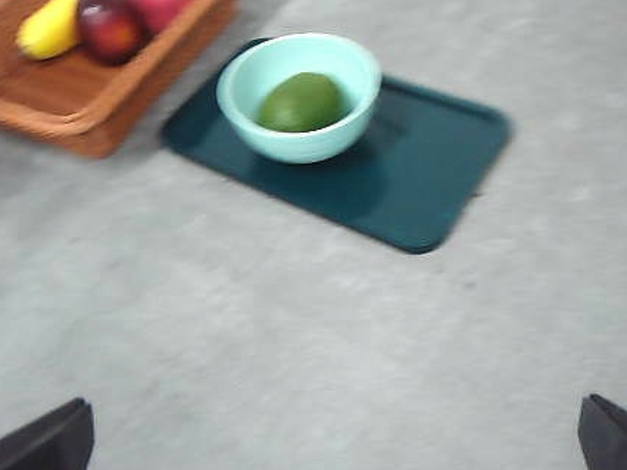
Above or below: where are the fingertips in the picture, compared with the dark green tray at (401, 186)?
Below.
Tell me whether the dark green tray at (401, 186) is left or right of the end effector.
Right.
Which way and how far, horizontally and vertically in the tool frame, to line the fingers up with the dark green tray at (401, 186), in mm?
Right 51 millimetres, down 63 millimetres.
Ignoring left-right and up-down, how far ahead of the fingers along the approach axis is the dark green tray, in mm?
400 millimetres.
